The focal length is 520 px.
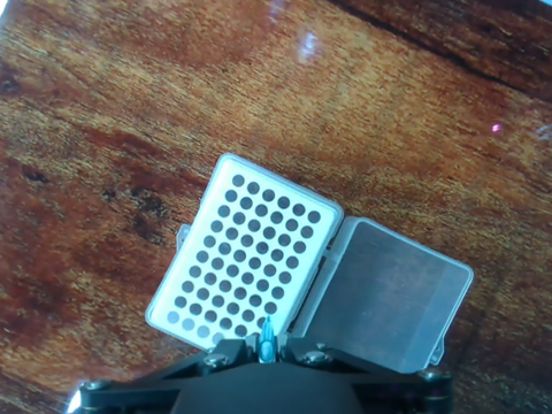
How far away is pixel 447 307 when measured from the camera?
351 millimetres

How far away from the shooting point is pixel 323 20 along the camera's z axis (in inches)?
14.88

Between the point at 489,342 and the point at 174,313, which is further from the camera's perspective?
the point at 489,342

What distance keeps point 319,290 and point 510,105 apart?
7.63 inches

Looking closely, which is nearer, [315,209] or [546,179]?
[315,209]

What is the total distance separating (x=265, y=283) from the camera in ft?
1.066

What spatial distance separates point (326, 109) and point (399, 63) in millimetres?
63

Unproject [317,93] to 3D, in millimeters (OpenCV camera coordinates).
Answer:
(31, -83, 379)

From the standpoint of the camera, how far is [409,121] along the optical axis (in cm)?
37.8

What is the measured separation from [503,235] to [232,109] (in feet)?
0.709

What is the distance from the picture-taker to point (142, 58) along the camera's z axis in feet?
1.253

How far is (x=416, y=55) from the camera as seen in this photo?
1.236 feet

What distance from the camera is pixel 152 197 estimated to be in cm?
38.3

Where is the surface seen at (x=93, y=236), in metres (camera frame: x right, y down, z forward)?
(-0.135, 0.022, 0.385)

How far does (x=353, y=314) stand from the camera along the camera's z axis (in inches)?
14.69

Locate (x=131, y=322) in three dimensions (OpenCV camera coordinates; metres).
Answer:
(-0.107, 0.085, 0.385)

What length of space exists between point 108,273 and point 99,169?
0.077m

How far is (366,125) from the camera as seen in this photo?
0.379 m

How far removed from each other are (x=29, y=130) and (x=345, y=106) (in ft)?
0.767

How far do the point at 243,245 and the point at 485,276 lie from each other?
18.2cm

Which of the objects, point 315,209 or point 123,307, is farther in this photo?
point 123,307
